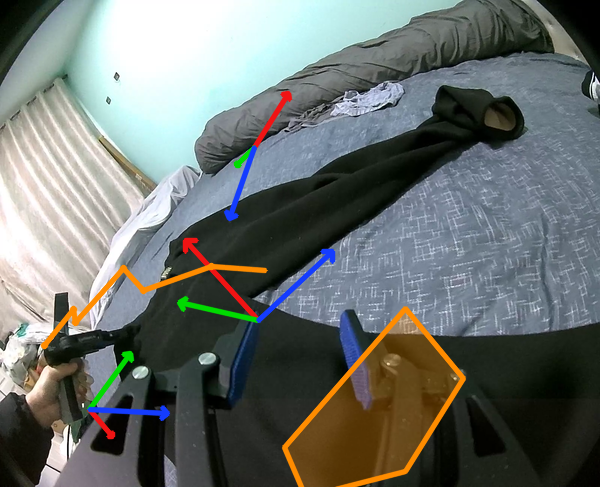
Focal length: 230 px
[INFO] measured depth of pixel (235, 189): 59.8 centimeters
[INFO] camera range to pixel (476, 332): 10.6 centimeters
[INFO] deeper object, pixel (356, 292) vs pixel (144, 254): pixel (144, 254)
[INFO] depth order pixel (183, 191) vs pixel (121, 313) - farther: pixel (183, 191)
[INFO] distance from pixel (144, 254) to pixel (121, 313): 37.3 centimeters
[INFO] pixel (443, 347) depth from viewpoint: 11.3 centimeters
